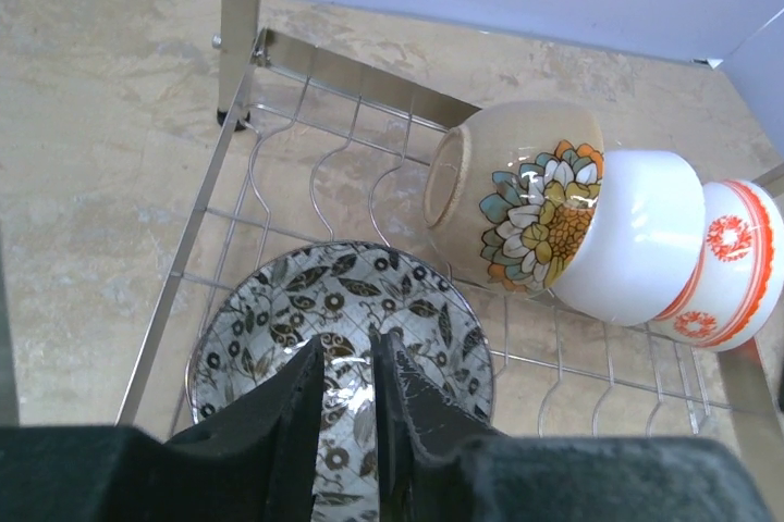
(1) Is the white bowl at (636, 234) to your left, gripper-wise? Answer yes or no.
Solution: no
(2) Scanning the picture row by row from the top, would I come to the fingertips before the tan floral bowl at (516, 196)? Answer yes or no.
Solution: no
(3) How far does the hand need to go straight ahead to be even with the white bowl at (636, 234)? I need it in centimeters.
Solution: 9.3 centimeters
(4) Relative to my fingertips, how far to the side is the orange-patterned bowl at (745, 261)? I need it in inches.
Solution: right by 8.2 inches
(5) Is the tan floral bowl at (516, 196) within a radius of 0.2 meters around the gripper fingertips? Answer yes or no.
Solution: yes
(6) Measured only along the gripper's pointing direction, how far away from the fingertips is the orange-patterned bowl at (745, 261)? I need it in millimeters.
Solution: 91 millimeters
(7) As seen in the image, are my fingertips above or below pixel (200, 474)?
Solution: above
